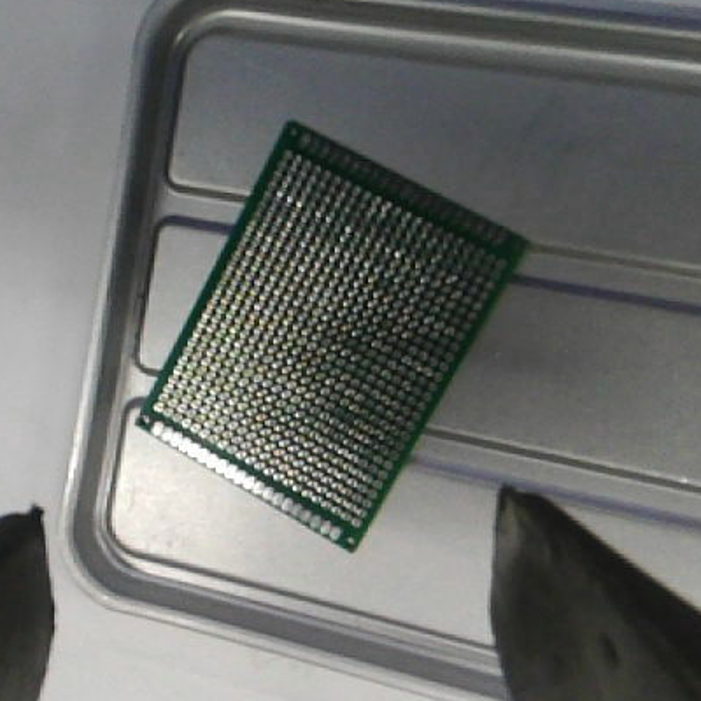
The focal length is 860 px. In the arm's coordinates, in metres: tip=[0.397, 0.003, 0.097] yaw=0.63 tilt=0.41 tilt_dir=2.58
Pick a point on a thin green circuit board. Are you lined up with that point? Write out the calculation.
Thin green circuit board: pixel (354, 283)
Spot straight below the gripper: (332, 477)
Error right in the image ≈ 0.006 m
Error up in the image ≈ 0.044 m
Image right, in the arm's axes = (cos(yaw), sin(yaw)) = (cos(0.63), sin(0.63)) = (0.808, 0.589)
Image up, in the arm's axes = (-sin(yaw), cos(yaw)) = (-0.589, 0.808)
Move = error right × image right + error up × image up = 0.006 × (0.808, 0.589) + 0.044 × (-0.589, 0.808) = (-0.021, 0.039) m
Goal = tip + move = (0.397, 0.003) + (-0.021, 0.039) = (0.376, 0.042) m
Distance to move = √((-0.021)² + 0.039²) = 0.044 m
Lined up (within 0.02 m)? 0.044 ≥ 0.02, so no
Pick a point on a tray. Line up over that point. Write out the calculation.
Tray: pixel (638, 379)
Spot straight below the gripper: (332, 477)
Error right in the image ≈ 0.066 m
Error up in the image ≈ 0.021 m
Image right, in the arm's axes = (cos(yaw), sin(yaw)) = (cos(0.63), sin(0.63)) = (0.808, 0.589)
Image up, in the arm's axes = (-sin(yaw), cos(yaw)) = (-0.589, 0.808)
Move = error right × image right + error up × image up = 0.066 × (0.808, 0.589) + 0.021 × (-0.589, 0.808) = (0.041, 0.056) m
Goal = tip + move = (0.397, 0.003) + (0.041, 0.056) = (0.438, 0.059) m
Distance to move = √(0.041² + 0.056²) = 0.069 m
Lined up to begin with (within 0.02 m)? 0.069 ≥ 0.02, so no
